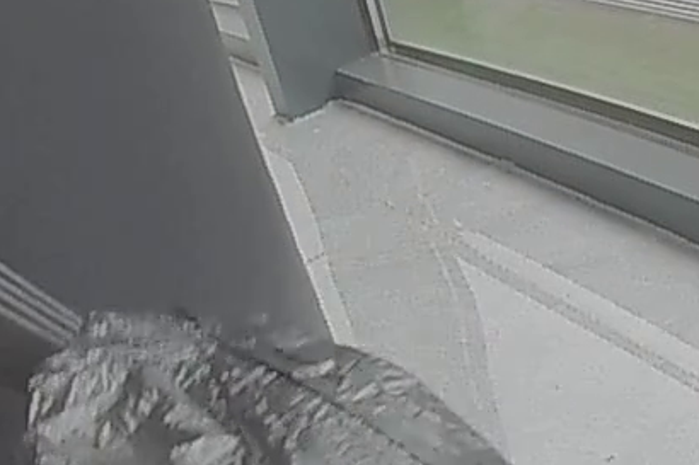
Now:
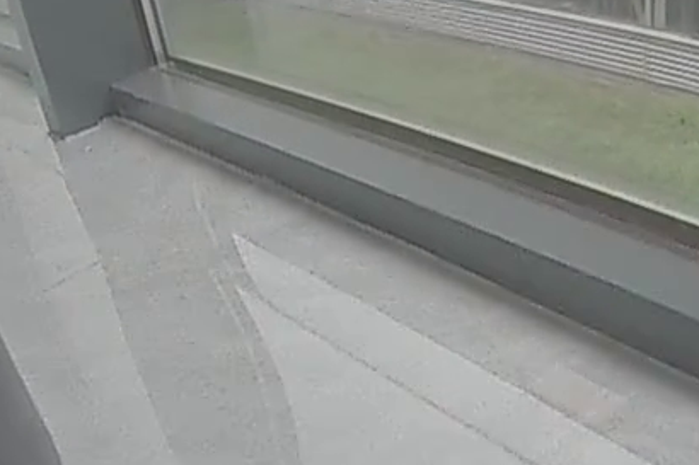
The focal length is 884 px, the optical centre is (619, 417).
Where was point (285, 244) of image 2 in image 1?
[528, 223]
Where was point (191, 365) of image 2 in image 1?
[454, 338]
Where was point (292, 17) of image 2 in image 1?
[519, 4]
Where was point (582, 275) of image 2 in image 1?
out of view
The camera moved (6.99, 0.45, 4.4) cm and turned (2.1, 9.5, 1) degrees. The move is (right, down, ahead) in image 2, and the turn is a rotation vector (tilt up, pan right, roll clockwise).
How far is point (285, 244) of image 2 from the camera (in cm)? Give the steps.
In image 1: (528, 223)
Lens distortion: too large to triangulate
Estimated depth ≈ 70.7 cm
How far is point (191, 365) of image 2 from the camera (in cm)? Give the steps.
In image 1: (454, 338)
Lens distortion: too large to triangulate
Estimated depth ≈ 59.1 cm
